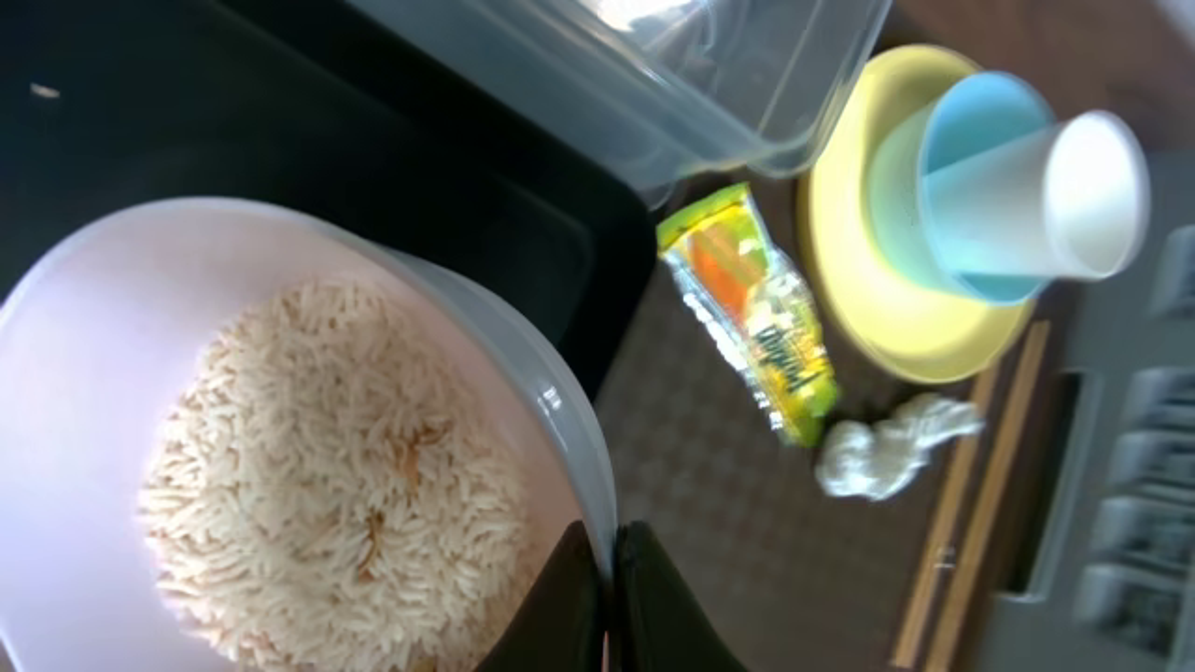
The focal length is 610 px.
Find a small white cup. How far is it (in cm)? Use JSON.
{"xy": [1039, 211], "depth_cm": 26.5}
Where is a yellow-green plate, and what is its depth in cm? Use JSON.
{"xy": [930, 335], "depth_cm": 35.4}
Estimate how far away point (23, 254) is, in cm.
19.3
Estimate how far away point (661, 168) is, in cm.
22.9
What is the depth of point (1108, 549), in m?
0.334
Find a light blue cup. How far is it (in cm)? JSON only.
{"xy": [990, 111], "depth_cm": 32.3}
